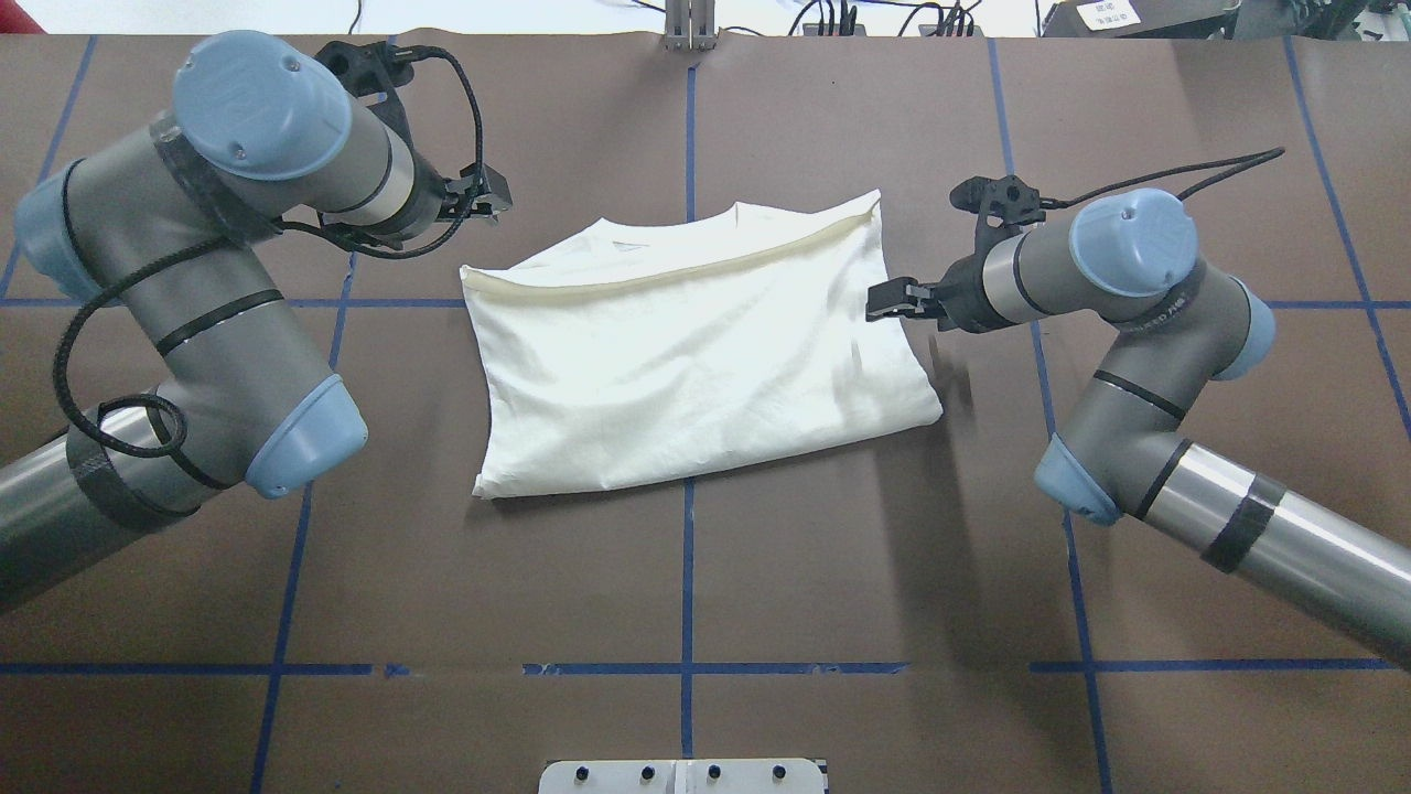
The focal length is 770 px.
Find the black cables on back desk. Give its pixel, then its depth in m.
(830, 13), 1.138 m
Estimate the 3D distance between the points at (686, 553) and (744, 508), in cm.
7.7
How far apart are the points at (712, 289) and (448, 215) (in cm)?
33.8
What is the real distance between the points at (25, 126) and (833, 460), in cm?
109.1
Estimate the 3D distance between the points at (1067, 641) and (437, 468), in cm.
67.2
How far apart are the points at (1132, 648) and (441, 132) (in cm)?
98.4
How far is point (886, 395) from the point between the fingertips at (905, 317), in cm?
9.2
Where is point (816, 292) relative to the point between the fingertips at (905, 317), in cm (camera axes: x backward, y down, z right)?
-3.0, -3.1, -9.4
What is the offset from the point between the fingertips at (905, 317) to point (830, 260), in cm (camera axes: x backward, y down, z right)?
-4.3, -7.0, -7.6
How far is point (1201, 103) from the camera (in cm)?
101.5
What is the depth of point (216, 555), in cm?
78.9
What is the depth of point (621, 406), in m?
0.82
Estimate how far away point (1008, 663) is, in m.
0.77
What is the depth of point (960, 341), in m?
0.89
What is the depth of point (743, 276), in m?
0.90
